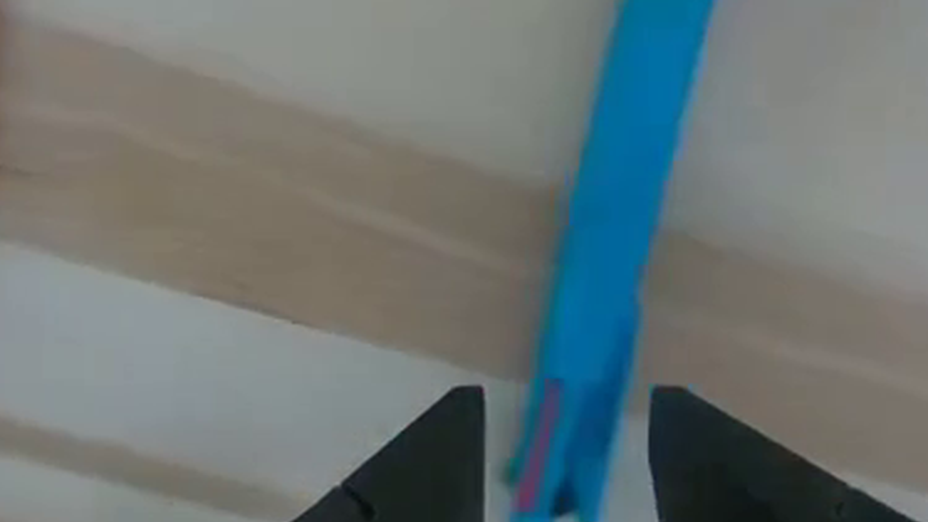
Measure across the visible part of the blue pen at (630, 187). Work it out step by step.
Physical span ≈ 1.5 cm
Opposite edges: (576, 175), (665, 196)
Span in the image = √((665 - 576)² + (196 - 175)²) = 91 px
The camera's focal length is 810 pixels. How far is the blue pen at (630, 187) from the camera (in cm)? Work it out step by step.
Distance = focal length × physical span / span in the image = 810 × 1.5 / 91 = 13.4 cm
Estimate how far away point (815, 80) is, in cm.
13.0
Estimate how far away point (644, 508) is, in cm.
15.8
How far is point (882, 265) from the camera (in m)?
0.140
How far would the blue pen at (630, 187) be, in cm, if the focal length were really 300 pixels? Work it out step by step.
Distance = focal length × physical span / span in the image = 300 × 1.5 / 91 = 4.9 cm
